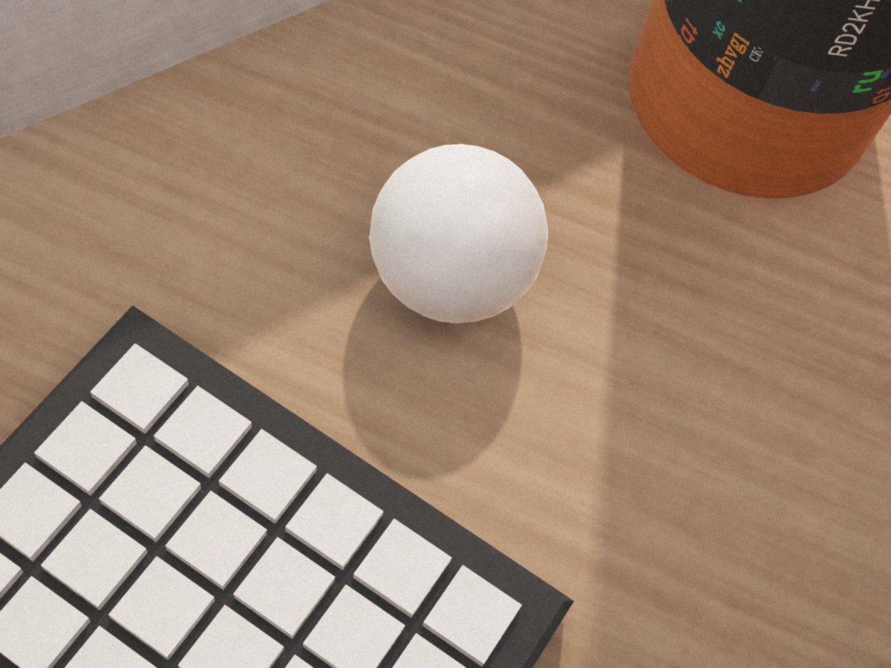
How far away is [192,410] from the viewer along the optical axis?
0.293 meters

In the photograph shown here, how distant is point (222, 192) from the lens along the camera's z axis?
13.46 inches

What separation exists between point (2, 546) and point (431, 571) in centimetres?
9.6

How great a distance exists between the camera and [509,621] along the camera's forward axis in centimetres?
27.7

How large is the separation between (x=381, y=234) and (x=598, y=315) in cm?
6.8

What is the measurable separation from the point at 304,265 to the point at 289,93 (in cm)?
5.8

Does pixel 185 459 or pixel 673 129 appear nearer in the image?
pixel 185 459

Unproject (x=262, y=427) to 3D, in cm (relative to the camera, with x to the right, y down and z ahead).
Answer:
(-4.4, 2.2, 29.6)

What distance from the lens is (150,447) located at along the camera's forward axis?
0.953 feet

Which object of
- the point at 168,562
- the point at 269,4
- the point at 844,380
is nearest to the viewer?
the point at 168,562

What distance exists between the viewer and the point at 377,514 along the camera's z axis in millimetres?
286

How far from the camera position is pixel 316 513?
28.4 centimetres

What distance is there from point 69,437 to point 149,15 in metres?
0.122

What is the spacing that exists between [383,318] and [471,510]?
0.057 meters

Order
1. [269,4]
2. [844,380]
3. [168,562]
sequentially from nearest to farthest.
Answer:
[168,562] → [844,380] → [269,4]

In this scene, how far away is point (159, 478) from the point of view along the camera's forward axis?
284mm

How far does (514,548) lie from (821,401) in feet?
0.312

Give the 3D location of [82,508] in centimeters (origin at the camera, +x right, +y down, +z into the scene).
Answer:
(-8.2, 4.0, 28.2)

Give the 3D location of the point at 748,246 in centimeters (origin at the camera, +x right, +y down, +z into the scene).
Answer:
(8.6, -2.5, 35.3)

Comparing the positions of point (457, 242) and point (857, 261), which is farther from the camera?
point (857, 261)

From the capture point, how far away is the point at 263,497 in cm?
28.5

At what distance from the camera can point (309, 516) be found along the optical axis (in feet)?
0.931
